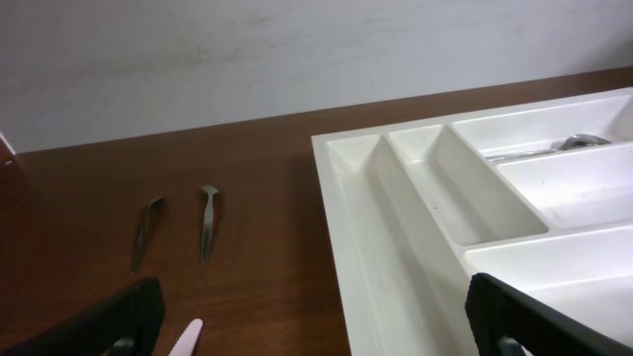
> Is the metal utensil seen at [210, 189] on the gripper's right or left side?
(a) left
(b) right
a
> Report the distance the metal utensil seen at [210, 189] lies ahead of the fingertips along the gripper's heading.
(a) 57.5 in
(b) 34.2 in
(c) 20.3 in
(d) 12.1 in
d
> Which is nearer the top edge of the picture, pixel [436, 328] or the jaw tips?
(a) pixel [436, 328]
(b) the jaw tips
b
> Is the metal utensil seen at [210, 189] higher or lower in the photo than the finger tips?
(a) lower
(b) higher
b
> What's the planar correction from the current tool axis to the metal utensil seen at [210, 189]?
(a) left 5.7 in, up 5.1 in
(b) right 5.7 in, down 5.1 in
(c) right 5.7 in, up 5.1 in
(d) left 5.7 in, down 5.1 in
d
